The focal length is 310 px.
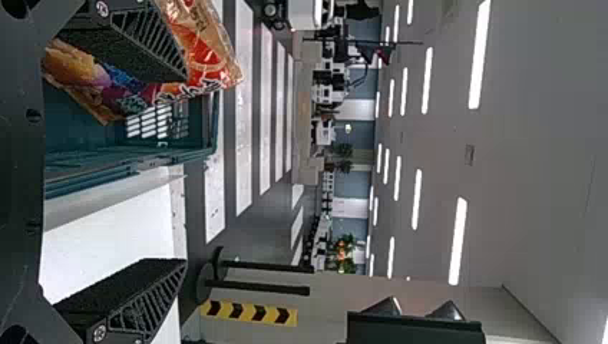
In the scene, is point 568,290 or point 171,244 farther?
point 568,290

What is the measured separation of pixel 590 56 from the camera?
206.8cm

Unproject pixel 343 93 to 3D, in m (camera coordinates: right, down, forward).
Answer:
(1.229, -2.405, 9.746)

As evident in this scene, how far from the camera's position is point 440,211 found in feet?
15.99

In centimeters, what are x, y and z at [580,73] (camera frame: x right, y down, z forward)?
(191.7, -67.4, 214.3)

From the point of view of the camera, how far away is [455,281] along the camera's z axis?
4084 millimetres

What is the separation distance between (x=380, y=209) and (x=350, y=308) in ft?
28.80

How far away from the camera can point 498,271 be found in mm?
3045

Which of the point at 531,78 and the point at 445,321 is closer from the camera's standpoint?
the point at 445,321

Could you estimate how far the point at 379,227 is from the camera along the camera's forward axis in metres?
11.24

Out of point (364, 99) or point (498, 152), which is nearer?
point (498, 152)

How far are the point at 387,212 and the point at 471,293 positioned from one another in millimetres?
6957

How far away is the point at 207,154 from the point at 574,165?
263.5 centimetres

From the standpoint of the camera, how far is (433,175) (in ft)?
17.62

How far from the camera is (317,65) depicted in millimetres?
8787

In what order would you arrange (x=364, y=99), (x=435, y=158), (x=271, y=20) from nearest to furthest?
(x=271, y=20) < (x=435, y=158) < (x=364, y=99)

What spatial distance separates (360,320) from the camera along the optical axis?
169.2 centimetres

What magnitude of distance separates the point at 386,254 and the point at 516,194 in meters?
7.01

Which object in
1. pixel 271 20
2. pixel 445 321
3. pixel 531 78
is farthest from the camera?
pixel 271 20

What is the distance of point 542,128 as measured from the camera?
2.50 meters

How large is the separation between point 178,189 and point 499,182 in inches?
118.07

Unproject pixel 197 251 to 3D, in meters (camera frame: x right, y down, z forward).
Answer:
(-0.836, 0.635, 2.426)

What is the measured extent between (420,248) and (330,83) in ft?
17.32
